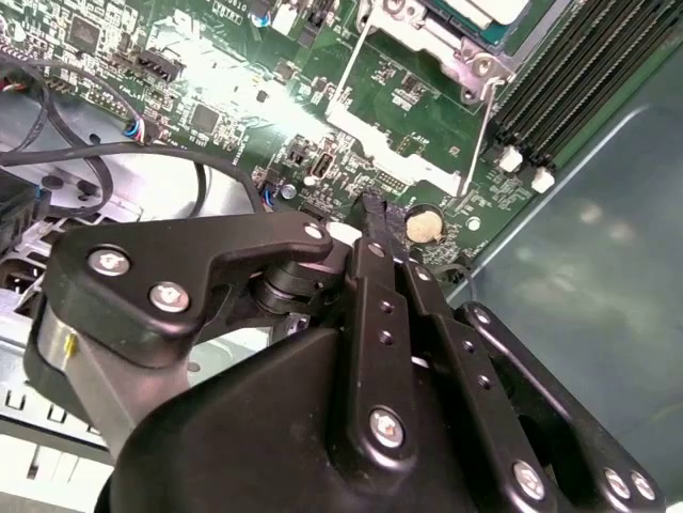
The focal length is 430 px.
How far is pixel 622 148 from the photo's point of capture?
0.608 feet

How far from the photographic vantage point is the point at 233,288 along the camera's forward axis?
9.9cm

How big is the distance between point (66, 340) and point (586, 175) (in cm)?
21.2

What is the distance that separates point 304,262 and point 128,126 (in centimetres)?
13.3

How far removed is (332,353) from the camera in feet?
0.27

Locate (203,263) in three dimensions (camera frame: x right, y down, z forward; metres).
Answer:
(-0.027, 0.002, 0.082)

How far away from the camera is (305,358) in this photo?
0.08 metres

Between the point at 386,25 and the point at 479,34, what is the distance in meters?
0.04

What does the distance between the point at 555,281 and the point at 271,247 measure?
14.2 centimetres

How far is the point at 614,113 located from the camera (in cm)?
19.4

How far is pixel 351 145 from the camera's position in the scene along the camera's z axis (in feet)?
0.68

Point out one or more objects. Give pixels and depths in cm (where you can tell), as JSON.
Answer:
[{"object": "cpu cover", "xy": [432, 41], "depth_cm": 17.3}, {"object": "thin wire locking lever", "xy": [481, 133]}]

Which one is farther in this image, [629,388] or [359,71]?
[359,71]

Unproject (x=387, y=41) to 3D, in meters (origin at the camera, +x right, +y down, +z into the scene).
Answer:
(0.021, -0.091, 0.180)

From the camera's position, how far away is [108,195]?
21.2 cm

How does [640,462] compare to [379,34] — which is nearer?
[640,462]

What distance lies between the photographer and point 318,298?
11.4 cm

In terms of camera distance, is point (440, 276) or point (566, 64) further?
point (440, 276)
